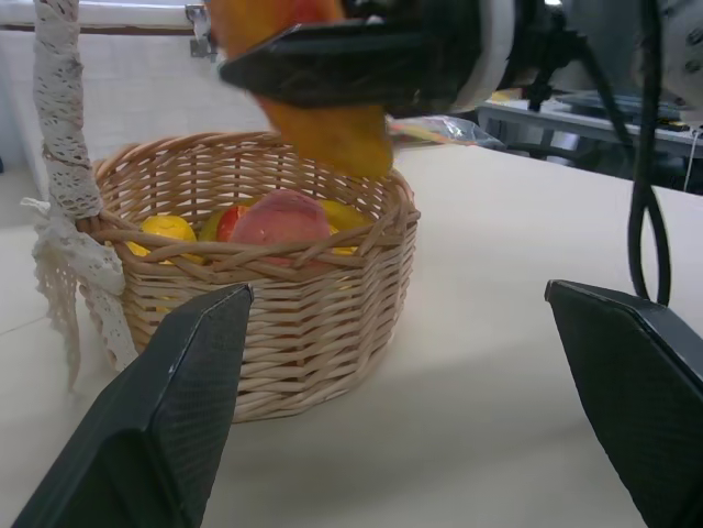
[INFO] the point at (649, 406) distance from lens: 0.07 metres
[INFO] the point at (321, 334) depth (from camera): 0.20 metres
[INFO] distance camera to the point at (56, 416): 0.22 metres
[INFO] nearer the camera, the point at (197, 505) or the point at (286, 59): the point at (197, 505)
[INFO] camera-to-point at (144, 185) distance: 0.28 metres
[INFO] distance between the point at (286, 59) and the point at (144, 185): 0.19 metres
[INFO] direct distance the point at (197, 505)–the point at (292, 396): 0.15 metres
